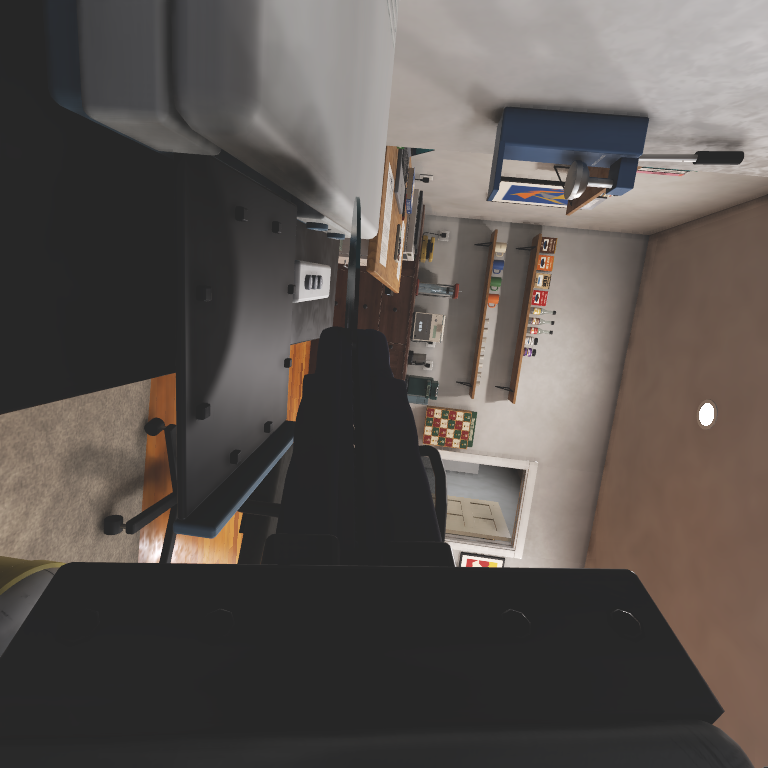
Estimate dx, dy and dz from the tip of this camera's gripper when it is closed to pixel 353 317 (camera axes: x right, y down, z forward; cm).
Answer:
(0.2, -0.9, -1.6)

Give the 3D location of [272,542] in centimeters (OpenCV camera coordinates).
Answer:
(-1.8, 2.6, 7.3)

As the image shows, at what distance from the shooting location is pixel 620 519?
360.4cm

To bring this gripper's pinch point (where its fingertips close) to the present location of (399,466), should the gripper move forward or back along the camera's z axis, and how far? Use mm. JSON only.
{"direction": "back", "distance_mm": 71}

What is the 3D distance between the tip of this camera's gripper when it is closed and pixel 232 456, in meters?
0.100

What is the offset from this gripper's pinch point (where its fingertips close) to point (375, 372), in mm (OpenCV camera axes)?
(9, 10, -34)

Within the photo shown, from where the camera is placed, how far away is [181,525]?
0.608 feet

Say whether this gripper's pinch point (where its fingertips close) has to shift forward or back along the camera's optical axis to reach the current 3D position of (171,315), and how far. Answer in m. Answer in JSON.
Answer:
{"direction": "forward", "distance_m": 0.035}

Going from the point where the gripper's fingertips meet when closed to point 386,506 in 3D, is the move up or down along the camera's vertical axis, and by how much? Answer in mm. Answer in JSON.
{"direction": "down", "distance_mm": 37}

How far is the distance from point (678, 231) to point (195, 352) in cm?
396.4

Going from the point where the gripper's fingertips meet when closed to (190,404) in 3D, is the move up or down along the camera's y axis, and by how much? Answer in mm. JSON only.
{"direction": "down", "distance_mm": 22}

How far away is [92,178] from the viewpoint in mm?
147

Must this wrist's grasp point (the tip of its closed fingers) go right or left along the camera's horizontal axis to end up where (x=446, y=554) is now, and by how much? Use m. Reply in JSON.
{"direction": "right", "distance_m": 0.023}

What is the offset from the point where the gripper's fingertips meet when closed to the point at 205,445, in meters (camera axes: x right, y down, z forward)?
(-0.067, 0.041, 0.029)

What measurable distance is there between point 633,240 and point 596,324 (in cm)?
73.8

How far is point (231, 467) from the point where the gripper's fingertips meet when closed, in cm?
10.7

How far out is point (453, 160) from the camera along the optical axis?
2419mm

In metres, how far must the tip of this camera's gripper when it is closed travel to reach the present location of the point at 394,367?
3.404

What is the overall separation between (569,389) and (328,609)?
13.819ft

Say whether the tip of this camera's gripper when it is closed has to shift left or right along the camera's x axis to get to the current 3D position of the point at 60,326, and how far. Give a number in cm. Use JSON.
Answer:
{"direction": "left", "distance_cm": 9.1}
